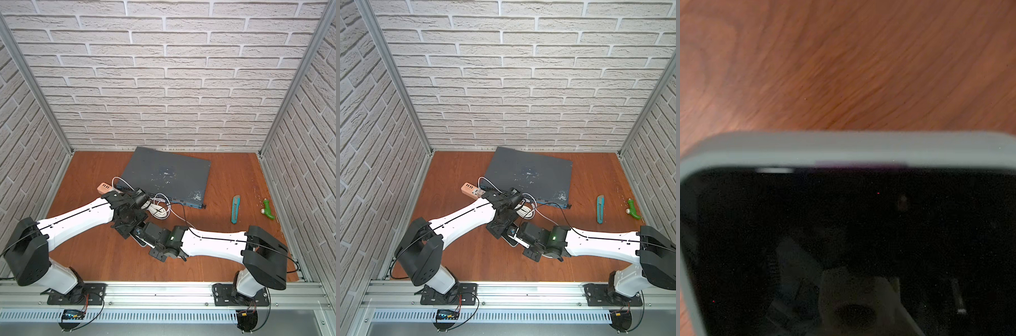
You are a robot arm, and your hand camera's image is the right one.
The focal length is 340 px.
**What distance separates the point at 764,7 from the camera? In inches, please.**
~5.0 inches.

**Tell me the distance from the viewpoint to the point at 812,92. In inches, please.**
~5.6 inches.

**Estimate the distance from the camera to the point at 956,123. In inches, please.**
~6.1 inches.

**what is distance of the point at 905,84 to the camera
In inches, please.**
~5.7 inches.

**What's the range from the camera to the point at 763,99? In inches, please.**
~5.6 inches.

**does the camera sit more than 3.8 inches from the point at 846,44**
Yes.

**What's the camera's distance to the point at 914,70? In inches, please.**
~5.6 inches.

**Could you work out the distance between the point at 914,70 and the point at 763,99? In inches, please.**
~2.5 inches.

